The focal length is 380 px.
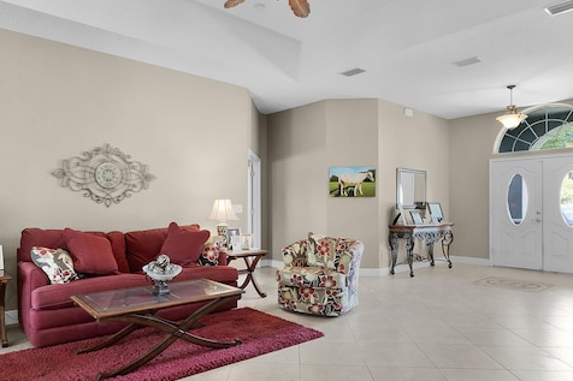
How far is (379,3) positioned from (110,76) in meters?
3.21

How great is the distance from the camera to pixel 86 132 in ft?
14.5

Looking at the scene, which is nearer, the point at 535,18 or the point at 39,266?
the point at 39,266

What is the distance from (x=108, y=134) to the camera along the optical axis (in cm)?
461

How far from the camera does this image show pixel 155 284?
3059mm

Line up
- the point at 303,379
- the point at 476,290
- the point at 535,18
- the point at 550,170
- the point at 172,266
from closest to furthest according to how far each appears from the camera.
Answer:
the point at 303,379 → the point at 172,266 → the point at 535,18 → the point at 476,290 → the point at 550,170

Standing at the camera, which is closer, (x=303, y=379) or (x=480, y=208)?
(x=303, y=379)

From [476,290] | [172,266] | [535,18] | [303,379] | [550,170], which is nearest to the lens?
[303,379]

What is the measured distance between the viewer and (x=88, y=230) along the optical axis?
4.41 meters

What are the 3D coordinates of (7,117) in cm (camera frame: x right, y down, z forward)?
(-294, -77, 391)

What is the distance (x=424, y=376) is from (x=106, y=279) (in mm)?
2783

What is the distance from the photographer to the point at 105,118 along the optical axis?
4593 millimetres

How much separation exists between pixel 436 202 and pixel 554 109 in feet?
8.54

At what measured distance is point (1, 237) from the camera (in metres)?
3.81

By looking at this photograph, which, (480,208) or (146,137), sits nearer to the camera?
(146,137)

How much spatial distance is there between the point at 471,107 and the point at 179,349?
700cm

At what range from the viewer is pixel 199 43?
14.6 ft

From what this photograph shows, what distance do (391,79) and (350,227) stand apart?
2507 millimetres

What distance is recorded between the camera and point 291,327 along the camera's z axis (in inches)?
145

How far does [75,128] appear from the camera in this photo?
14.3 ft

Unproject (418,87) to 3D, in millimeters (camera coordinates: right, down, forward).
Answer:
(2080, -1634, 6354)

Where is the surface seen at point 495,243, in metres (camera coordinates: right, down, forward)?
(4.17, 1.08, 7.92)

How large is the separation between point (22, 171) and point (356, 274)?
391cm
